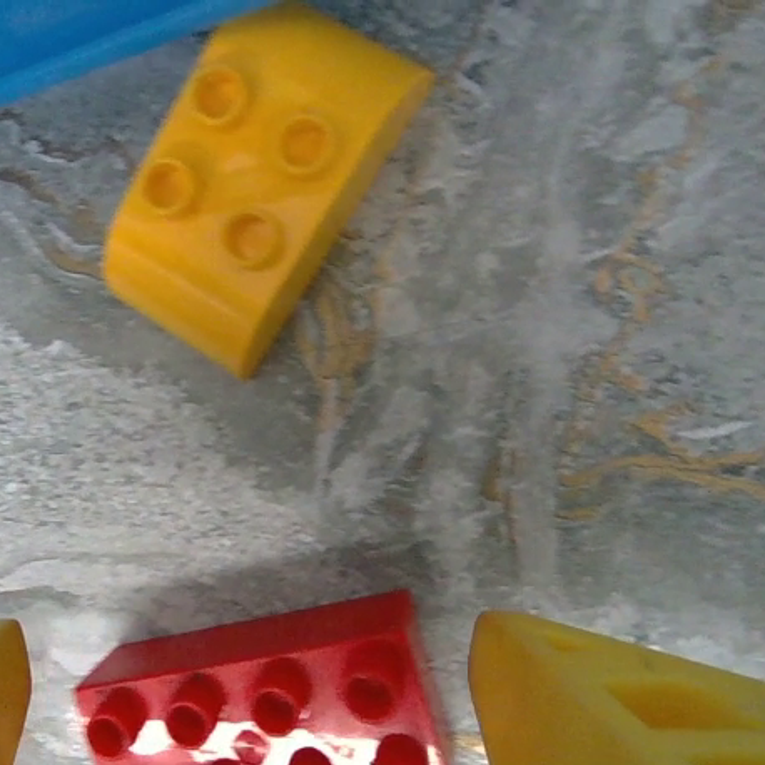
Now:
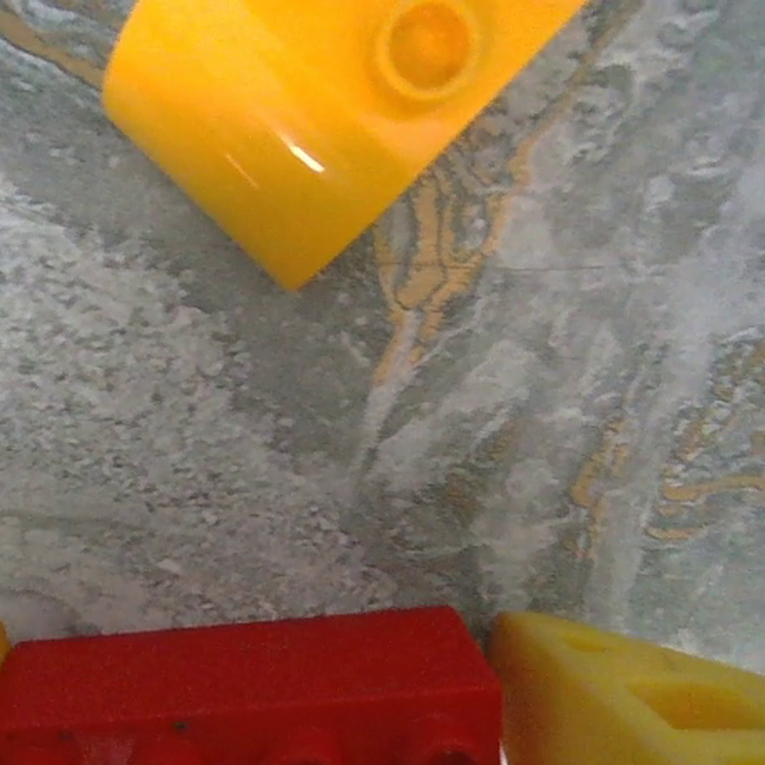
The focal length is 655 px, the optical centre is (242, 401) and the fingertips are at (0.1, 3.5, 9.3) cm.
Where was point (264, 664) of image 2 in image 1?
[258, 638]
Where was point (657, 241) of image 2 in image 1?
[496, 296]
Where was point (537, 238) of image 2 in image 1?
[406, 312]
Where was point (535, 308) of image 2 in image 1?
[418, 360]
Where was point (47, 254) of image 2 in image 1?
[101, 386]
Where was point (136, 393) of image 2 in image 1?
[166, 464]
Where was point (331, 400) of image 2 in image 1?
[290, 449]
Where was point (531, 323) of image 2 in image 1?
[418, 371]
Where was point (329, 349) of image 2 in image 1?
[282, 415]
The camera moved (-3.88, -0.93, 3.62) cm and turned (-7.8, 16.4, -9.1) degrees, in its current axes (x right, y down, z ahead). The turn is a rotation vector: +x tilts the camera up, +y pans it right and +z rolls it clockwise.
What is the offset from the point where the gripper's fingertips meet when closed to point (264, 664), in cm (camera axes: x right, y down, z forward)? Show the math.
In image 1: (258, 638)
Lens distortion: small
Without the rotation = (258, 638) rotated by (7.8, -16.4, 9.1) degrees = (39, 533)
Parallax in x = 39 - 264 = -225 px
Pixels from centre = 39 - 242 = -203 px
Depth = (focal length * move right - pixels from centre * move ahead) / parallax = (655 * (-3.88) - (-203) * 3.62) / (-225) = (-2541.4 - (-734.86)) / (-225) = -1806.54 / (-225) = 8.0 cm
Right of the camera = (x - centre x) * depth / focal length = (264 - 242) * 8.0 / 655 = 0.3 cm
Down from the camera = (y - centre y) * depth / focal length = (664 - 401) * 8.0 / 655 = 3.2 cm
Offset = (right, down, depth) - fingertips = (0.3, 3.2, 8.0) - (0.1, 3.5, 9.3) = (0.2, -0.3, -1.3) cm
Would closing now pinch that exact spot? yes
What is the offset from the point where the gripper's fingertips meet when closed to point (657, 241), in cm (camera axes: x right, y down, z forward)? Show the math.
In image 1: (496, 296)
Lens distortion: small
Without the rotation = (496, 296) rotated by (7.8, -16.4, 9.1) degrees = (321, 238)
Parallax in x = 321 - 657 = -336 px
Pixels from centre = 321 - 242 = 79 px
Depth = (focal length * move right - pixels from centre * move ahead) / parallax = (655 * (-3.88) - 79 * 3.62) / (-336) = (-2541.4 - 285.98) / (-336) = -2827.38 / (-336) = 8.4 cm
Right of the camera = (x - centre x) * depth / focal length = (657 - 242) * 8.4 / 655 = 5.3 cm
Down from the camera = (y - centre y) * depth / focal length = (241 - 401) * 8.4 / 655 = -2.1 cm
Offset = (right, down, depth) - fingertips = (5.3, -2.1, 8.4) - (0.1, 3.5, 9.3) = (5.2, -5.6, -0.9) cm
Would closing now pinch that exact spot? no
